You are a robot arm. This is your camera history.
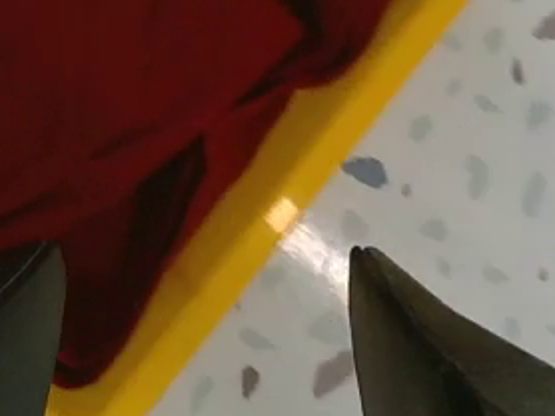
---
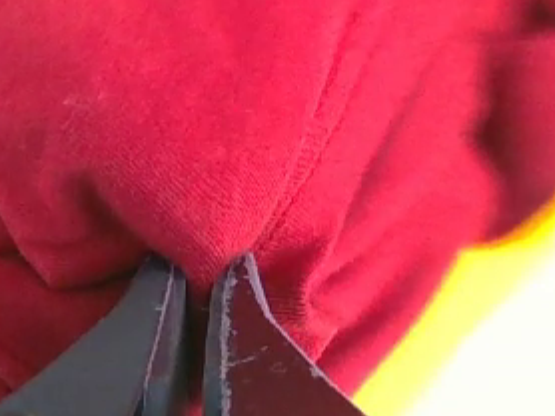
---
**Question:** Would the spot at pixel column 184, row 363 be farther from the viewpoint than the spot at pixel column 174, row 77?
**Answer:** no

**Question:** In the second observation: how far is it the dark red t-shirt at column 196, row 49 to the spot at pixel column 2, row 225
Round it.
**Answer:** About 5 centimeters apart.

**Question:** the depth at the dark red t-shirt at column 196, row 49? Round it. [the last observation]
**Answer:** I'd say 13 centimeters.

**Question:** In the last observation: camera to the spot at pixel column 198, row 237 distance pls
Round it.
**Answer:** Depth: 12 centimeters.

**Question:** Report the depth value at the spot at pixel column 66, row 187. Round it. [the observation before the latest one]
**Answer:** The spot at pixel column 66, row 187 sits about 23 centimeters away.

